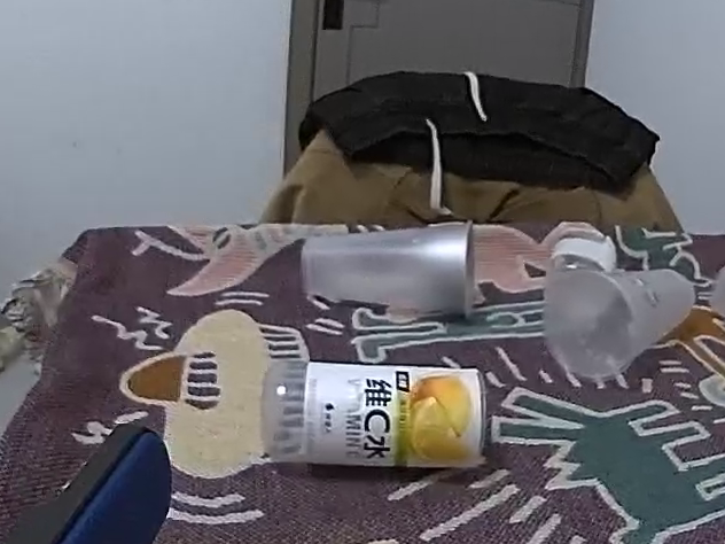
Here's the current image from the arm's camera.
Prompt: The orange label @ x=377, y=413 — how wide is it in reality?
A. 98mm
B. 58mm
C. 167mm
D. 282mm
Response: B.

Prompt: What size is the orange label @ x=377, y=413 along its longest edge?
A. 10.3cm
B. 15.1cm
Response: A.

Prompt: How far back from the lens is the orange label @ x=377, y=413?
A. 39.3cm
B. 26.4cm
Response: A.

